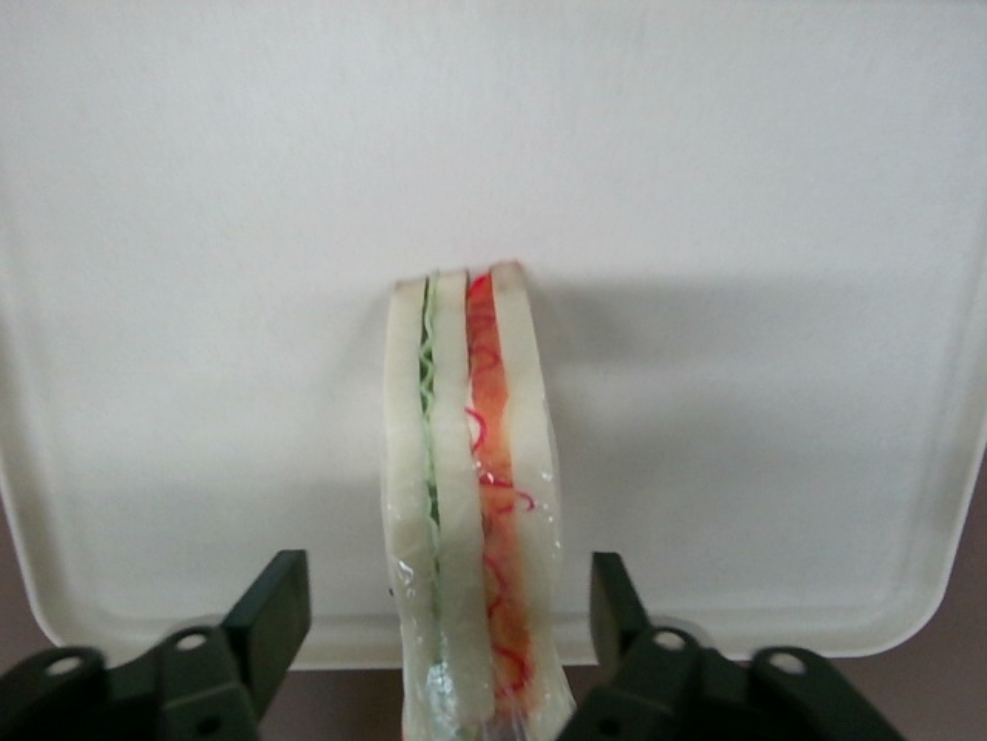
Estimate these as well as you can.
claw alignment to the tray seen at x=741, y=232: right 9.9 centimetres and up 9.5 centimetres
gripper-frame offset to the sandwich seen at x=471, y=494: right 0.5 centimetres, up 2.4 centimetres and back 0.6 centimetres
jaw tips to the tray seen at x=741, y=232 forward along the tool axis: 6.4 centimetres
